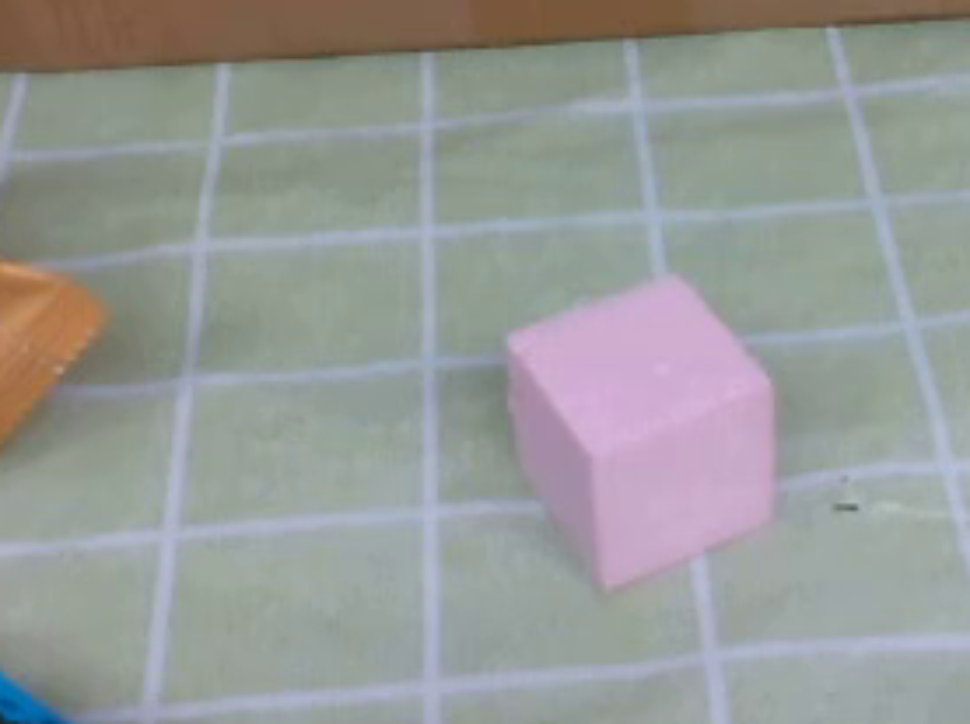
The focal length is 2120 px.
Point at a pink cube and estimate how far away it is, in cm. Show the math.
Pixel: (646, 431)
Edges: (595, 301), (699, 554)
Size in pixels = sqrt((699 - 595)^2 + (554 - 301)^2) = 274 px
Actual size: about 5.0 cm
Distance = focal length * actual size / size in pixels = 2120 * 5.0 / 274 = 38.7 cm
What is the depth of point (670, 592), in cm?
38.4
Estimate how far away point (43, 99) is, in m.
0.504
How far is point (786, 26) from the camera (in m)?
0.515
